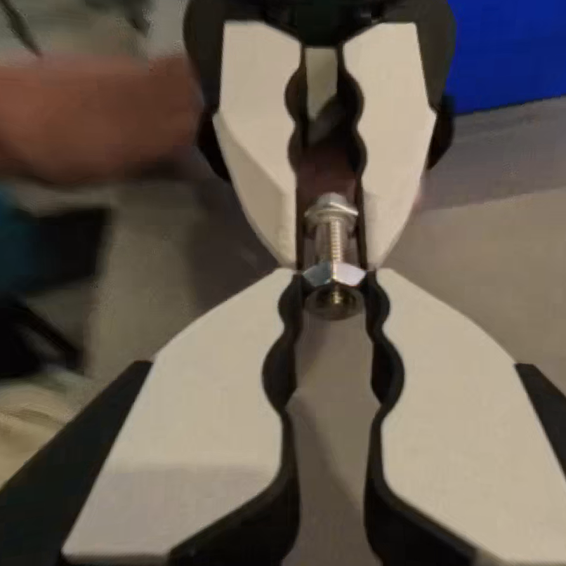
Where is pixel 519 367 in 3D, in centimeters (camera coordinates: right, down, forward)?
(4.4, 1.6, 8.9)

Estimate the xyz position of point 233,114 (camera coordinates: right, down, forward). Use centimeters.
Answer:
(-1.3, -5.2, 16.4)

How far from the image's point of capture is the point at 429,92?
0.541ft

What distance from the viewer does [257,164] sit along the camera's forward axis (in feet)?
0.505

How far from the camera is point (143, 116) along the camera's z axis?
14.18 inches

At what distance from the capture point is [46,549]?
6.5cm

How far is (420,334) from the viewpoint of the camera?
9.9 centimetres

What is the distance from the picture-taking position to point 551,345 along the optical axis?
24.2 cm

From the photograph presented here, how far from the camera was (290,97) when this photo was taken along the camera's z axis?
17.4cm

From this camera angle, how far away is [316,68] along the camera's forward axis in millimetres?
207

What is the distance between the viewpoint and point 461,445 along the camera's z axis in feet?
0.242
